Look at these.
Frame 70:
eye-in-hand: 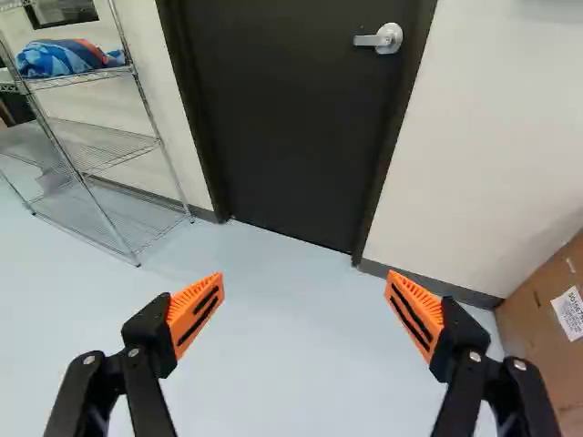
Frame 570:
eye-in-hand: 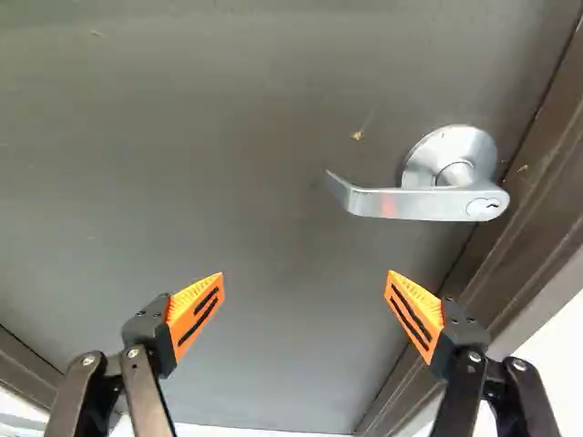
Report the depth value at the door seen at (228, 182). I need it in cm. about 23.7 centimetres
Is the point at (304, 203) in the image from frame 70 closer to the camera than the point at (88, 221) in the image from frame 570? no
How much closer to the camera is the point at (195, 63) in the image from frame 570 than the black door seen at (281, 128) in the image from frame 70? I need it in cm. 79.6 centimetres
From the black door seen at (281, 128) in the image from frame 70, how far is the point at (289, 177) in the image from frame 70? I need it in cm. about 23.3 centimetres
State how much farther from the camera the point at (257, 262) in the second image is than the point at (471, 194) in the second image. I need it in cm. about 14.3 centimetres
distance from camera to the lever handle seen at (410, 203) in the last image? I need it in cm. about 16.7 centimetres
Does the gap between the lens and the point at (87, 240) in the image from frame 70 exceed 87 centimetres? yes
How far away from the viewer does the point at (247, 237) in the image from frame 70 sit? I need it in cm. about 133.4 centimetres
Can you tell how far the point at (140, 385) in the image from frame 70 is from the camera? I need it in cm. about 8.9 centimetres
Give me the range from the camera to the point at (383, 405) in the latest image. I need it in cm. about 49.9 centimetres
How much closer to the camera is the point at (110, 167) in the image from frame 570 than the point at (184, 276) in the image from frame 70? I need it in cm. 86.7 centimetres
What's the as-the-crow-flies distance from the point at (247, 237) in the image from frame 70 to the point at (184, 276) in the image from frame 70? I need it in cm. about 39.7 centimetres
